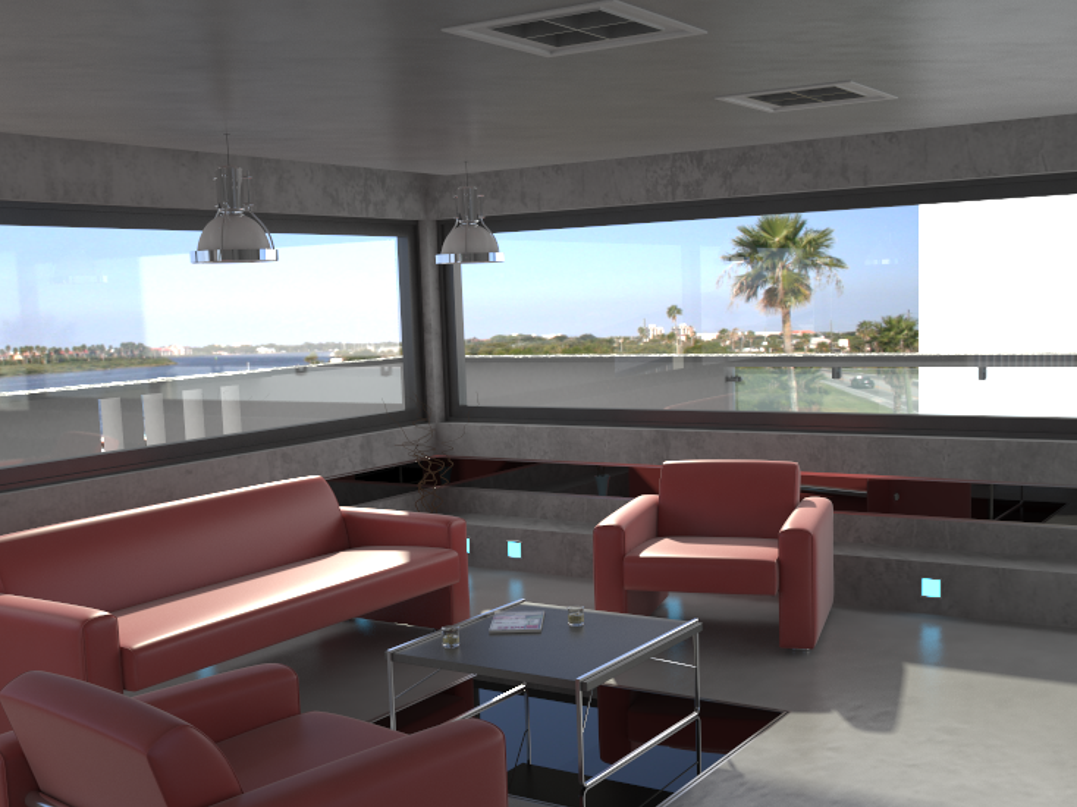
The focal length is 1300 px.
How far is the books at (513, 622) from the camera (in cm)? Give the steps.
Edges: (490, 621), (543, 621)
Real size ≈ 23.5 cm
Size in the image = 543 − 490 = 53 px
Distance = focal length × real size ÷ size in the image = 1300 × 23.5 ÷ 53 = 576.4 cm
